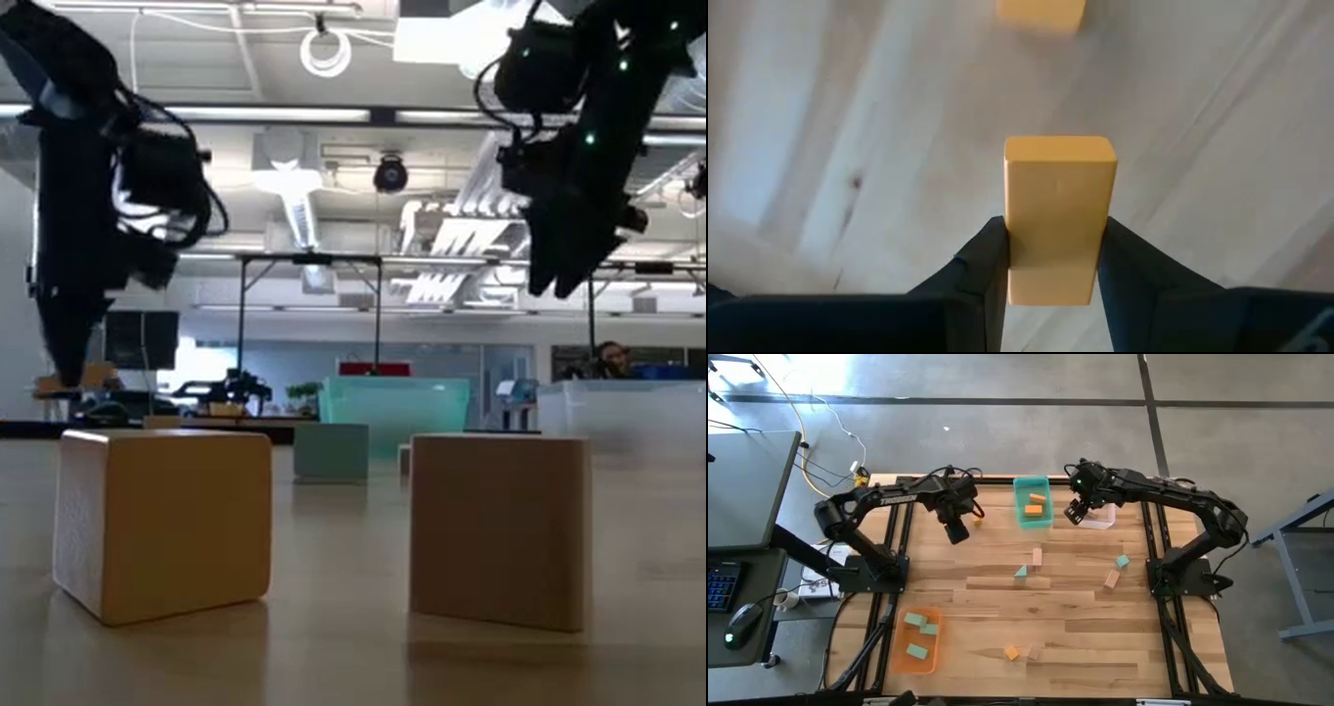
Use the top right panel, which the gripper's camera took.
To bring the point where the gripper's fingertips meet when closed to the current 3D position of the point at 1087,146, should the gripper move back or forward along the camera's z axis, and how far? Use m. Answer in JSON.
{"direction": "back", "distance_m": 0.022}

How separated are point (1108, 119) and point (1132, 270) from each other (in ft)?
0.291

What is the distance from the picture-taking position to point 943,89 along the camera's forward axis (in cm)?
14.8

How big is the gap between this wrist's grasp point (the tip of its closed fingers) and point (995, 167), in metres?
0.060

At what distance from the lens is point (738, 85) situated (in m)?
0.155

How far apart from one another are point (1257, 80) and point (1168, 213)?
0.230ft

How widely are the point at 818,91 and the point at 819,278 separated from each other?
11.2 cm

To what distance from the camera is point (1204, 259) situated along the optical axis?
0.545 feet

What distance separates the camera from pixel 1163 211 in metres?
0.159

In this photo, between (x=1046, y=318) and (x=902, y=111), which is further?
(x=1046, y=318)

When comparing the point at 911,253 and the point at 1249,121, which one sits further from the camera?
the point at 911,253

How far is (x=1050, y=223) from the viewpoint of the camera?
90mm

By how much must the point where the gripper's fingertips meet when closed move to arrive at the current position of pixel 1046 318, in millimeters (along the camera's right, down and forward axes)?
(3, 63, 77)

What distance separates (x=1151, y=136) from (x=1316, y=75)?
71mm

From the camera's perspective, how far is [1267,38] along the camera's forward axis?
13.1cm

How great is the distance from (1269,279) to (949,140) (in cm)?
18.2

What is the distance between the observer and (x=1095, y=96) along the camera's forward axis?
0.144 metres

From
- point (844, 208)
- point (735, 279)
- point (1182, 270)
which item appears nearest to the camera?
point (1182, 270)

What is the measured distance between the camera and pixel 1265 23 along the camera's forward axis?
12.9 centimetres

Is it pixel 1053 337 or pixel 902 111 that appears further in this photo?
pixel 1053 337

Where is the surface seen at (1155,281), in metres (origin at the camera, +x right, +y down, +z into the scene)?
(0.028, 0.021, 0.066)

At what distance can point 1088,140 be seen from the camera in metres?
0.090

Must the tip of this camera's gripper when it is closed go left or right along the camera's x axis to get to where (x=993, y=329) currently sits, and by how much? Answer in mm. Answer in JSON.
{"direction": "left", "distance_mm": 18}

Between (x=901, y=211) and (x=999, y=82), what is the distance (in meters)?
0.086

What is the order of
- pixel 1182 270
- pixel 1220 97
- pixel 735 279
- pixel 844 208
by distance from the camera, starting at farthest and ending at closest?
pixel 735 279 > pixel 844 208 > pixel 1220 97 > pixel 1182 270

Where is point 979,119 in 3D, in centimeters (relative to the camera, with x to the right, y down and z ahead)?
(-2.1, -2.8, 15.1)

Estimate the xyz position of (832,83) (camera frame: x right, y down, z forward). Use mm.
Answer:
(-92, -46, 151)
